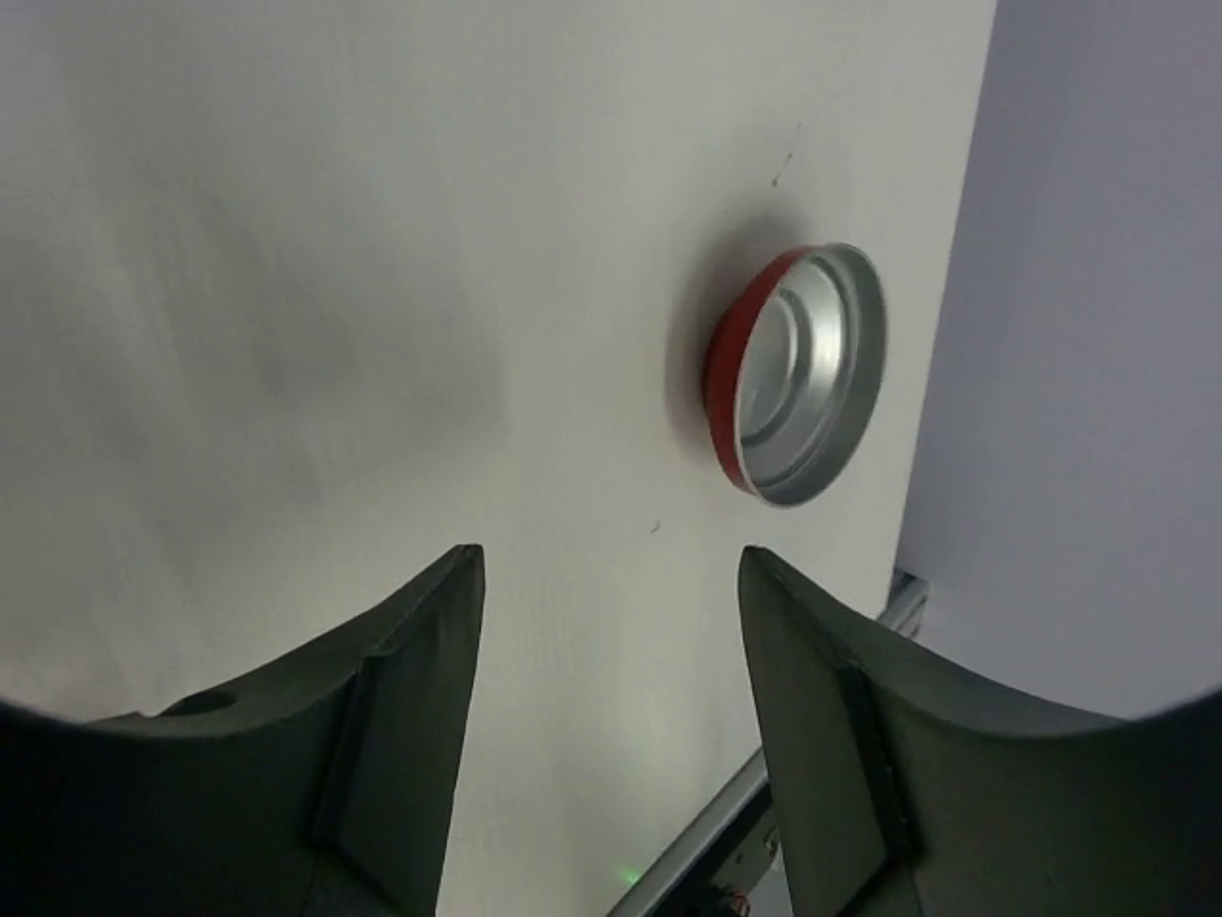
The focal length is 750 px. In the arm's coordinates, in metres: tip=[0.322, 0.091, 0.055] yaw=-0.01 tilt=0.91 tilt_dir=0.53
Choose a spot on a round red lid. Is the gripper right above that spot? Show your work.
Round red lid: pixel (802, 373)
Going straight down, the gripper lands at: (452, 486)
Offset right in the image ≈ 0.159 m
Offset up in the image ≈ -0.010 m (measured in the arm's xy plane; from this camera angle, the point appears above the landing spot)
Image right, in the arm's axes = (cos(yaw), sin(yaw)) = (cos(-0.01), sin(-0.01)) = (1.000, -0.010)
Image up, in the arm's axes = (-sin(yaw), cos(yaw)) = (0.010, 1.000)
Move = offset right × image right + offset up × image up = 0.159 × (1.000, -0.010) + (-0.010) × (0.010, 1.000) = (0.159, -0.012) m
New position = tip + move = (0.322, 0.091) + (0.159, -0.012) = (0.481, 0.079) m
Distance to move = √(0.159² + (-0.012)²) = 0.159 m
Lined up (within 0.02 m)? 0.159 ≥ 0.02, so no
